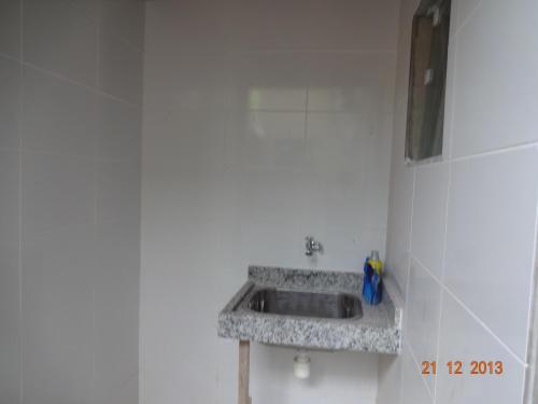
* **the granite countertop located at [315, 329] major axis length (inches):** 23
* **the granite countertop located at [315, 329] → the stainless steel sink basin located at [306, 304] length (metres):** 0.44
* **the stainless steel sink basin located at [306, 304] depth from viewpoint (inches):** 73
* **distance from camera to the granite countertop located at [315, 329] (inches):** 56
